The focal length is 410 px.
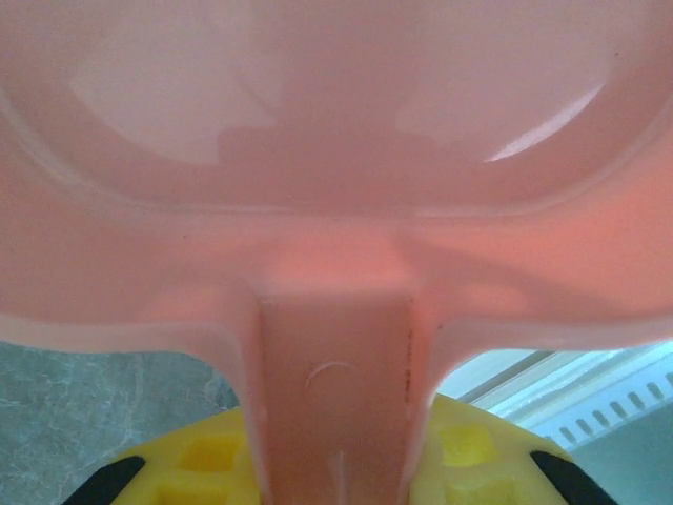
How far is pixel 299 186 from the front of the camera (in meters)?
0.07

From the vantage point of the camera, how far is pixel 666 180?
0.07m

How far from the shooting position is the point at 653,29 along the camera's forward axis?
6.7cm

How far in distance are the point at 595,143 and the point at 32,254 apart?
9.6 centimetres

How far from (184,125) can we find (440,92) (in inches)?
1.77

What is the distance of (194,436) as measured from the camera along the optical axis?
70 mm

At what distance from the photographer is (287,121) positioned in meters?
0.07

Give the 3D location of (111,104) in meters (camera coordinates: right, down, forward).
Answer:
(-0.039, -0.026, 0.072)

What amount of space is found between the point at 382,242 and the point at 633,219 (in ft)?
0.14

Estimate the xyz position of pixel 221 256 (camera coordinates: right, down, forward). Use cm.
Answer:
(-1.7, 0.0, 6.6)

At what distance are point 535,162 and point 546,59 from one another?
0.68 inches

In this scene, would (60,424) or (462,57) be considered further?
(60,424)

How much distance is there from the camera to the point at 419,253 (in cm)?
6.6

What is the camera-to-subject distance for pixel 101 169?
7.5cm

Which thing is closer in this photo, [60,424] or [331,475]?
[331,475]

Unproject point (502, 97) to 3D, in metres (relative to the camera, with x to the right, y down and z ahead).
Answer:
(0.030, -0.027, 0.071)

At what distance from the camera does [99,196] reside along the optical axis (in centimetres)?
7.5

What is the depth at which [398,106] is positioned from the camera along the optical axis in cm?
7.1

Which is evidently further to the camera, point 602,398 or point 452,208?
point 602,398

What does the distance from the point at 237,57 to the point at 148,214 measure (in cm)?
3.1

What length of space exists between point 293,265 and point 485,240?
0.03 m
